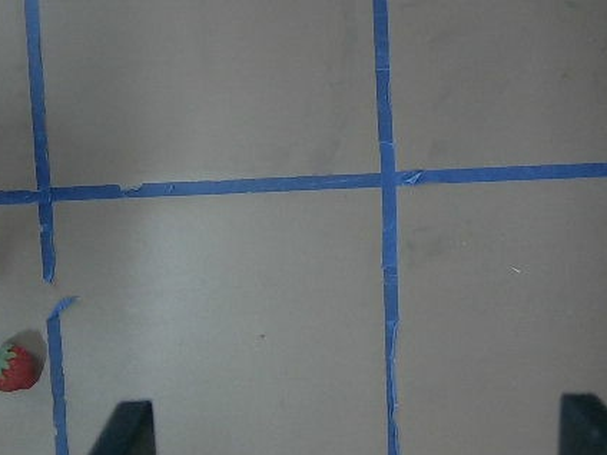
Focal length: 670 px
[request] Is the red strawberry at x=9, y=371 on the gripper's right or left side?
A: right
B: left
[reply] B: left
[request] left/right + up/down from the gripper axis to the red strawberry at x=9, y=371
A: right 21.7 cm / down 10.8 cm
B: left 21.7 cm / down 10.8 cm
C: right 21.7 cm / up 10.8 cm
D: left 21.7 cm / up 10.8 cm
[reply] B: left 21.7 cm / down 10.8 cm
